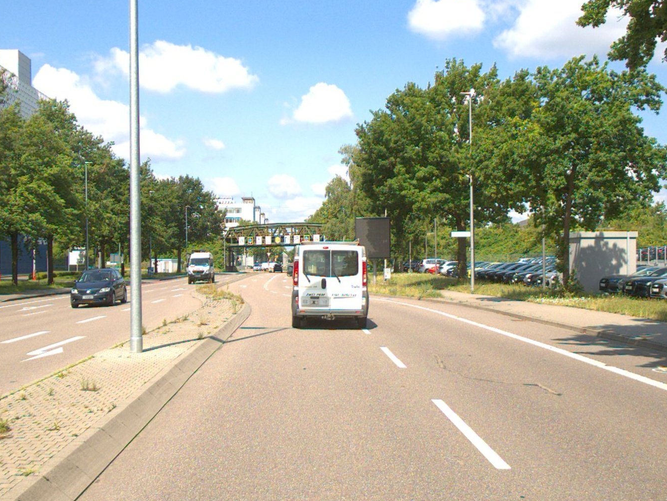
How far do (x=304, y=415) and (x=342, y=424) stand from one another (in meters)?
0.62

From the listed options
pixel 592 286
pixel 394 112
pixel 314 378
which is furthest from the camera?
pixel 394 112

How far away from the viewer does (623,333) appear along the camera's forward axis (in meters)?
17.9

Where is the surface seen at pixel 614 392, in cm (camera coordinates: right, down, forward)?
(354, 171, 1021)

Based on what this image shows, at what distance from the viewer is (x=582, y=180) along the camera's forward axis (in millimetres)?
29317

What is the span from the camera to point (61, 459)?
5.56 m

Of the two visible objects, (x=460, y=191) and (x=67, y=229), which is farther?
(x=67, y=229)

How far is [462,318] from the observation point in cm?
2422

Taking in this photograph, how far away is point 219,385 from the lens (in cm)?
1010

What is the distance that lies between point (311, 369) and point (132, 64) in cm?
517

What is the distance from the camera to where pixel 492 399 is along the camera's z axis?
9.57 m

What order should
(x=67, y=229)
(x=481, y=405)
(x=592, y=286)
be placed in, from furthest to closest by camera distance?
(x=67, y=229) → (x=592, y=286) → (x=481, y=405)

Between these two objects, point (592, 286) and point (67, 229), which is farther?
point (67, 229)

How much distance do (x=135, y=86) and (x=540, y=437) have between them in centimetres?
803

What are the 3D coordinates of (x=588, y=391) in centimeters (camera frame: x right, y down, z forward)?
(325, 171, 1031)

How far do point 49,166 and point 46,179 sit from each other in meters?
2.13

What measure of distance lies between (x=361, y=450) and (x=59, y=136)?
68696 millimetres

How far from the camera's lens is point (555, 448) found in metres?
6.97

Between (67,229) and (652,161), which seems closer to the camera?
(652,161)

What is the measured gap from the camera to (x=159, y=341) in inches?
556

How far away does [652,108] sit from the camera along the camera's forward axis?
2880 centimetres

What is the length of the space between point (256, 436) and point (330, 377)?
390cm

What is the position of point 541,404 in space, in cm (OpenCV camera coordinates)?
(239, 169, 928)
